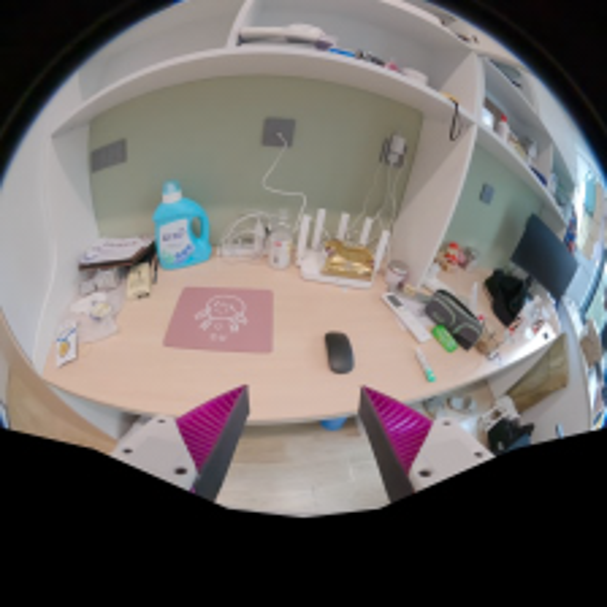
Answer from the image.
The depth of the surface at (226, 109) is 478 millimeters.
The image puts the blue bottle near (182, 231) at a depth of 611 millimeters.
As far as I can tell, the surface at (245, 269) is 719 millimeters from the camera.
The distance separating the surface at (174, 239) and the blue bottle near (182, 231) is roughly 36 millimeters.
Of the surface at (369, 172) and the surface at (326, 426), the camera is closer to the surface at (369, 172).
Measured from the camera, the surface at (144, 204) is 625 millimeters away.
In camera coordinates, the surface at (177, 226) has a depth of 592 millimeters.
